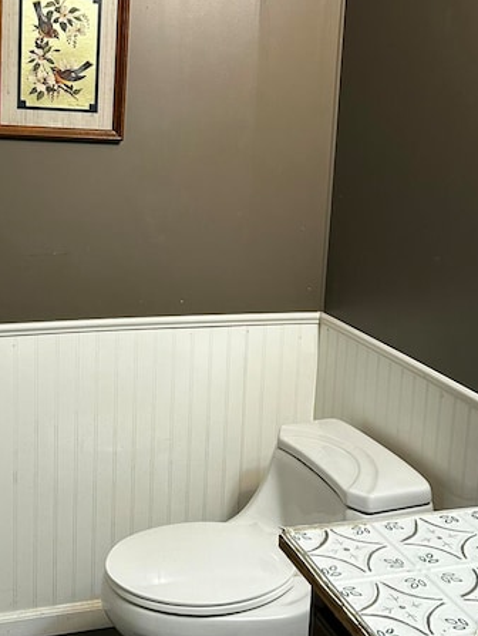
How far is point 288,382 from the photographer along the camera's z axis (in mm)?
2687

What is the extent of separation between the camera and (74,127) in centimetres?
226

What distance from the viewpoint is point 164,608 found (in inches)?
75.4

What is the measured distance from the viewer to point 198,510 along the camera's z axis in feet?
8.73

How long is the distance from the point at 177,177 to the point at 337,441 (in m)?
0.82

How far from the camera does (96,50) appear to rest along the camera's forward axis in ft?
7.35

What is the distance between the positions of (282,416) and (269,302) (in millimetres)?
353

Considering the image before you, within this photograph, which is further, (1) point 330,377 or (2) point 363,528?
(1) point 330,377

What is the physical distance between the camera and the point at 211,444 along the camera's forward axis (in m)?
2.63

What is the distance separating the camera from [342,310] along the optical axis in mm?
2568

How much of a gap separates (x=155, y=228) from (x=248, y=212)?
27 cm

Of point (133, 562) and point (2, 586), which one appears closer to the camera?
point (133, 562)

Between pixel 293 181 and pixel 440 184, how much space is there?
0.53 metres

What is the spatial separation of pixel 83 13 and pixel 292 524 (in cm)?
142

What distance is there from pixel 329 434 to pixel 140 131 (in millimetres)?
941

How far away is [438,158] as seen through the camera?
6.95ft

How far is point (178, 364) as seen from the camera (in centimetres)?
254

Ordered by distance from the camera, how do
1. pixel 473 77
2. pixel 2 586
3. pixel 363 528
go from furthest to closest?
pixel 2 586, pixel 473 77, pixel 363 528

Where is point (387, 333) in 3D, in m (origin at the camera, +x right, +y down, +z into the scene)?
(0.38, 0.04, 2.35)

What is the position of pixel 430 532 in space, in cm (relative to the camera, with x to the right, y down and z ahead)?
(31, 35, 149)

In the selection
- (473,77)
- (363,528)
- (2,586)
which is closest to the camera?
(363,528)

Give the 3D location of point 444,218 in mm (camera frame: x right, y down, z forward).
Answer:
(473, -232, 2109)
